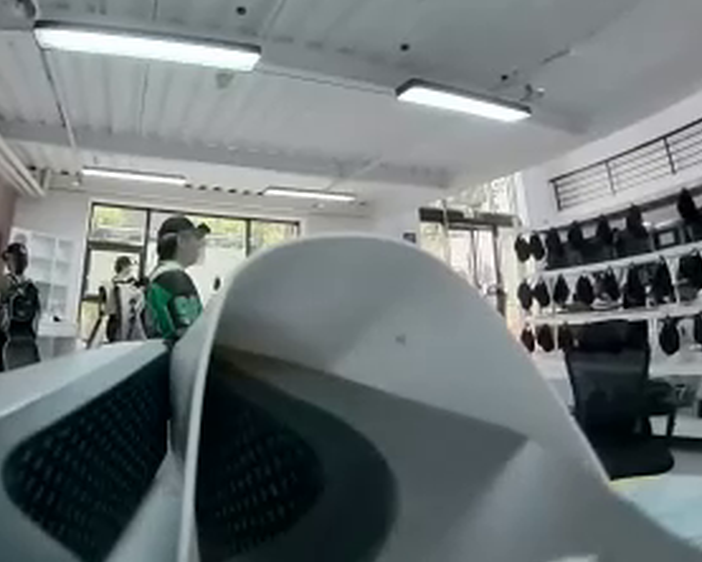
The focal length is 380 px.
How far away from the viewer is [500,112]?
2798 mm

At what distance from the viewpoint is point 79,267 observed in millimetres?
4134

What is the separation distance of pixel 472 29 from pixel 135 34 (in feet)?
6.897

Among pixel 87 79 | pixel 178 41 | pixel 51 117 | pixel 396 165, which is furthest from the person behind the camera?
pixel 396 165

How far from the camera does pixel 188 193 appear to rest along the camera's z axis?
15.898ft

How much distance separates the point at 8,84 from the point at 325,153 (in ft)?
11.128

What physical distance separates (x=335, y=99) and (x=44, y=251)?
4.056 meters

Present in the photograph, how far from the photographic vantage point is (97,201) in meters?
4.258

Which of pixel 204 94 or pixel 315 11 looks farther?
pixel 204 94

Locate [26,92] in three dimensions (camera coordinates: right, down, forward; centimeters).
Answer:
(-261.7, -148.9, 211.5)

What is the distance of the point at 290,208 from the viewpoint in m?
5.564

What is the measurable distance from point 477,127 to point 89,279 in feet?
16.098

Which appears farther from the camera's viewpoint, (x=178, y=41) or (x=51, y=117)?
(x=51, y=117)

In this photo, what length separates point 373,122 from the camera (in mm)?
3580

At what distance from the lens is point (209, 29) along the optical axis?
1.871 meters

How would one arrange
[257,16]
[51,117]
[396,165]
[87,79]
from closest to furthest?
[257,16] → [87,79] → [51,117] → [396,165]

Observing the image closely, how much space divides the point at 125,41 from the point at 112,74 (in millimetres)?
1095

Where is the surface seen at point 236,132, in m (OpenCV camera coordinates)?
(-1.052, -1.437, 3.476)

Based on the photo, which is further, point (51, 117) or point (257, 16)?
point (51, 117)

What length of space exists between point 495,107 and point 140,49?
242.5 cm

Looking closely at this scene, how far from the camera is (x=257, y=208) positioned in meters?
5.332

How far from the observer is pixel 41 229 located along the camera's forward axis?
3.867m

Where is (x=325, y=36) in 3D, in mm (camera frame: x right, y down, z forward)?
(-57, -1506, 2155)
